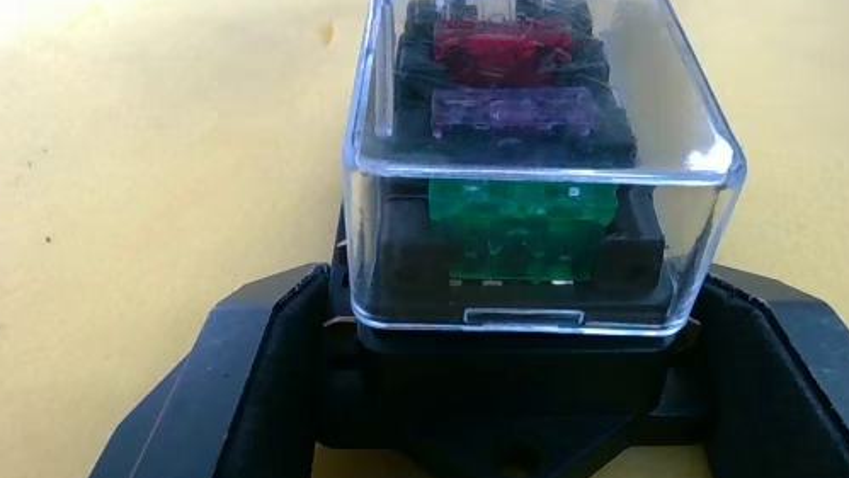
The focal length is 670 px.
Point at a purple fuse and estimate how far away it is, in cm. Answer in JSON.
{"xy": [540, 111], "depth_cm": 7.5}
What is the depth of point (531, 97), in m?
0.08
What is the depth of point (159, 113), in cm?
15.7
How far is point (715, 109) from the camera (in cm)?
7.2
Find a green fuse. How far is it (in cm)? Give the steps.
Pixel: (516, 230)
Edge pixels: (437, 229), (603, 233)
Size in the image = sqrt((603 - 437)**2 + (233 - 229)**2) = 166 px
True size ~ 1.7 cm
Depth = focal length * true size / size in the image = 670 * 1.7 / 166 = 6.9 cm
